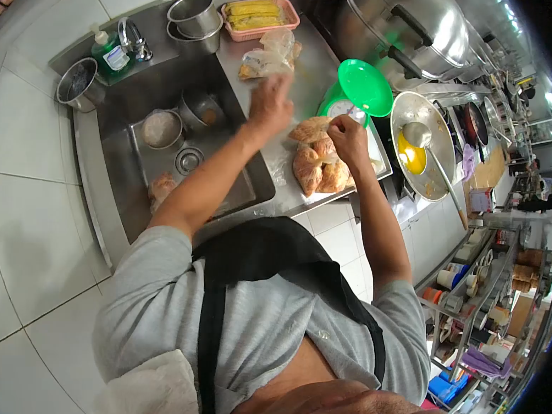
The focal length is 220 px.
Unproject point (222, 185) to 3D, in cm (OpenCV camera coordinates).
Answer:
(-9.4, -3.8, 38.0)

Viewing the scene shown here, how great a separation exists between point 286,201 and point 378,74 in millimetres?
433

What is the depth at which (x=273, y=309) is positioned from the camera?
0.195 metres

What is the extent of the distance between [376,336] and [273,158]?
0.458 m

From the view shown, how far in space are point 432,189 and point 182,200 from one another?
0.858m

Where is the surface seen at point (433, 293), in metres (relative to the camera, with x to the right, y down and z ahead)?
(1.361, 0.705, 1.374)

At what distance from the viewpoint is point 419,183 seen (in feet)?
2.341

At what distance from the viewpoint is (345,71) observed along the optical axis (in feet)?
1.422

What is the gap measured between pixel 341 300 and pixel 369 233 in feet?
0.624

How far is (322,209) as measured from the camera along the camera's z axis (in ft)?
4.912

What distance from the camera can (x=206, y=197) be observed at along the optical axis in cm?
35.9

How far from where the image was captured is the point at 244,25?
0.449m

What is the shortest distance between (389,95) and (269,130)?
36.7 cm

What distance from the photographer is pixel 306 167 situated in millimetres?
523

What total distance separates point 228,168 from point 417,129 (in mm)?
737

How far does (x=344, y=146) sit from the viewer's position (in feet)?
1.235

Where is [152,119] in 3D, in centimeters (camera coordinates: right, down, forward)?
(-40.1, -29.6, 60.3)

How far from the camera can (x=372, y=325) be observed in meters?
0.222
